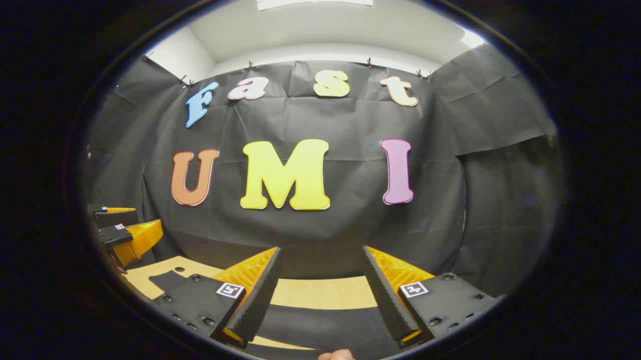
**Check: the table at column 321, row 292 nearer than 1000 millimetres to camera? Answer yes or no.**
yes

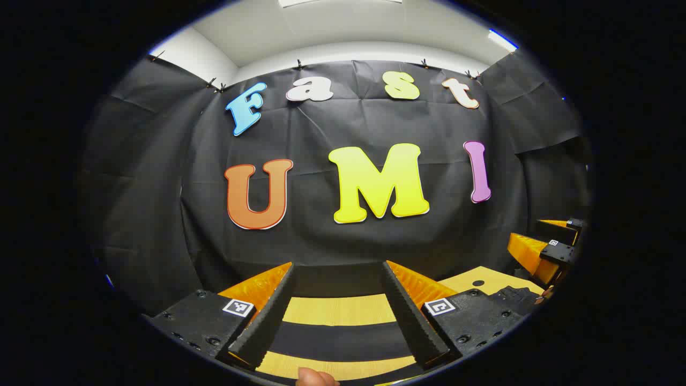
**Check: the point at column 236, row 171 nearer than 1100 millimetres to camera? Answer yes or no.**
yes

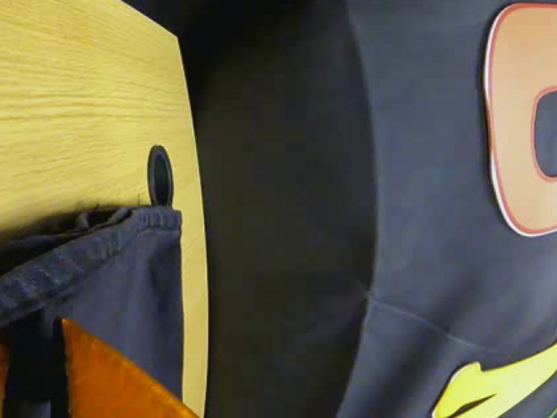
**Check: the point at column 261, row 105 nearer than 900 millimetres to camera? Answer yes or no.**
yes

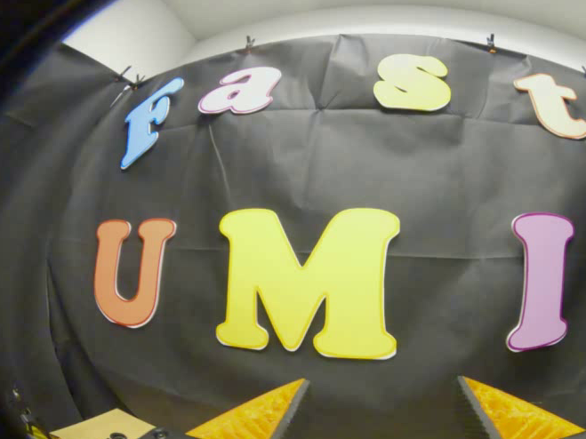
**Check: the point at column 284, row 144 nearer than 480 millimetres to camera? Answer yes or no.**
no

